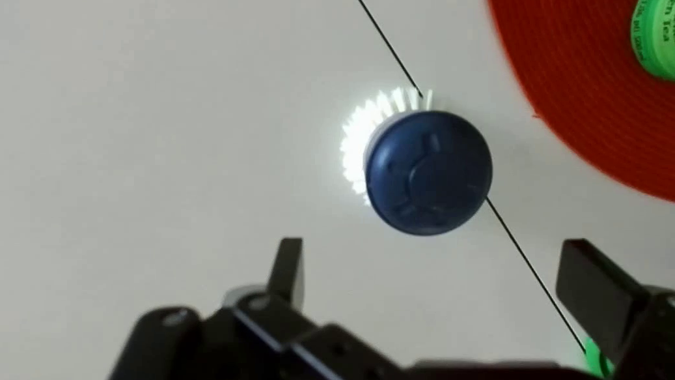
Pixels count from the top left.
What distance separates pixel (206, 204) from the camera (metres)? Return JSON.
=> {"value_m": 0.282}
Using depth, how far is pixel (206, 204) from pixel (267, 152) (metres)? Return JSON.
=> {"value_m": 0.047}
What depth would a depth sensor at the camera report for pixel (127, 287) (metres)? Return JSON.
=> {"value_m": 0.293}
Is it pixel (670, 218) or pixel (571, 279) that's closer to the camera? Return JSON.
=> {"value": "pixel (571, 279)"}
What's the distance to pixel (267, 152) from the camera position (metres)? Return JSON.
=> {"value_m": 0.276}
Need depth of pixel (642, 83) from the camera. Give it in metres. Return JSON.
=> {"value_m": 0.274}
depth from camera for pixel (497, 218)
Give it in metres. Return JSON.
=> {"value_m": 0.291}
